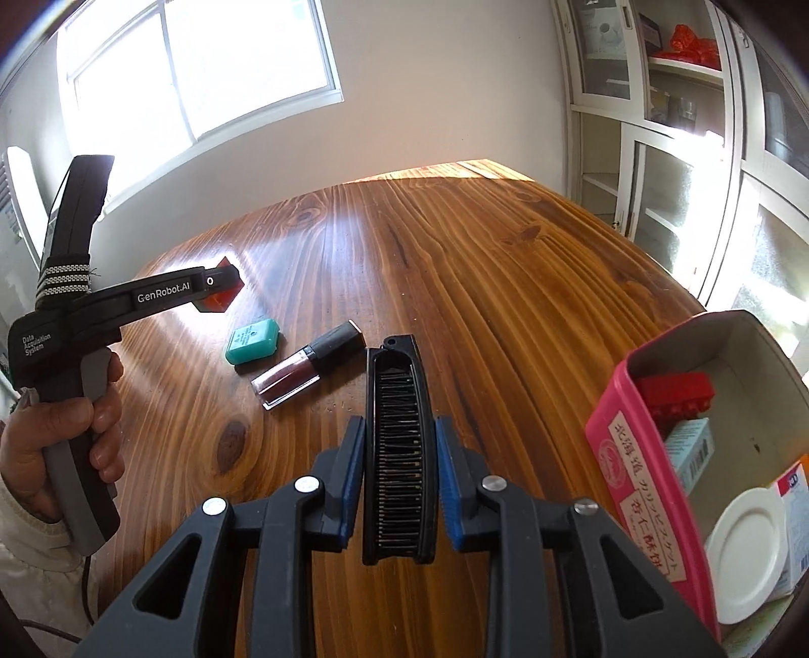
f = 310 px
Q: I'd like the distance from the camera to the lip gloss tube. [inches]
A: About 8.5 inches
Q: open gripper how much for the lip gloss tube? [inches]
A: About 1.0 inches
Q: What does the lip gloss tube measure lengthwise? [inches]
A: About 3.5 inches
